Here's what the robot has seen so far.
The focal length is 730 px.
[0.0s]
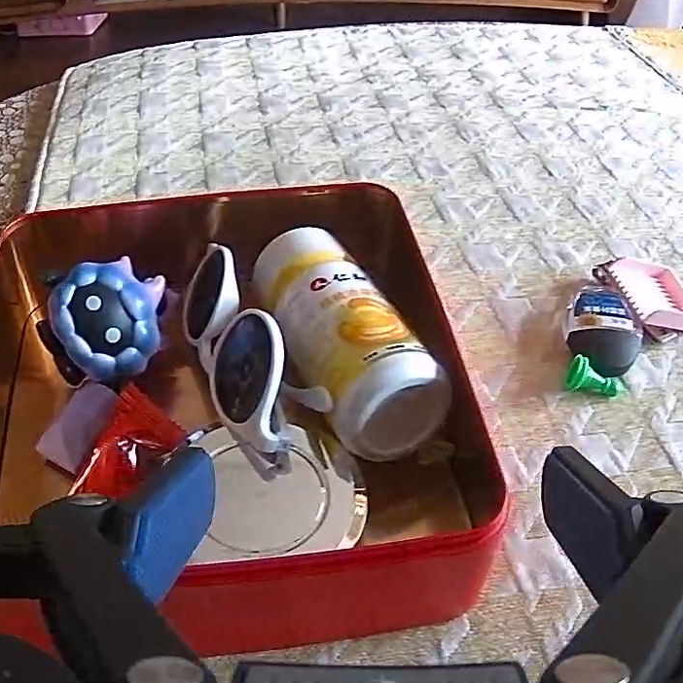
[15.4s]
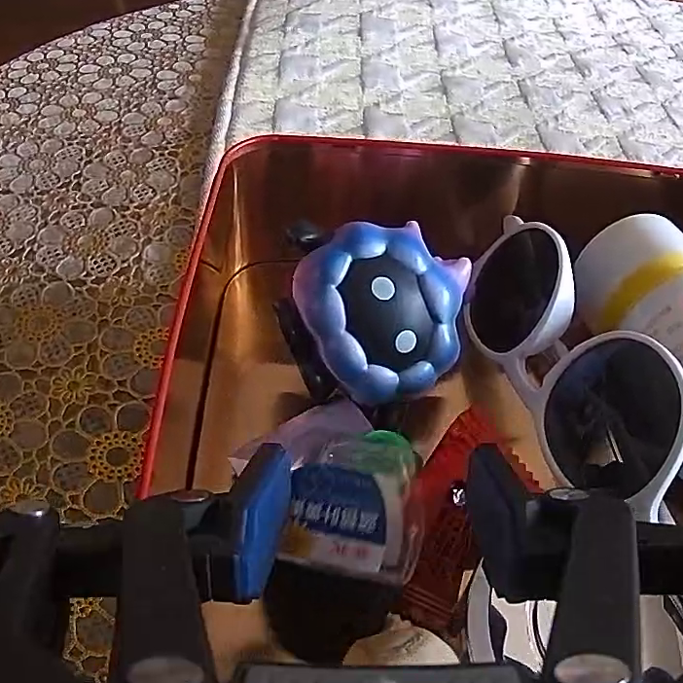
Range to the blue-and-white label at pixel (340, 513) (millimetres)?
139 mm
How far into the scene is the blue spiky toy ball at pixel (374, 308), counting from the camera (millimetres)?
183 mm
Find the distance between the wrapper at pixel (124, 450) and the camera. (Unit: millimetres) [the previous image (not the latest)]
251 mm
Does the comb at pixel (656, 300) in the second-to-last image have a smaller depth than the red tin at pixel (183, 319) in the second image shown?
Nope
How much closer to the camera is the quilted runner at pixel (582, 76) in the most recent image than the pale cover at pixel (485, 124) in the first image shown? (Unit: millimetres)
101 mm
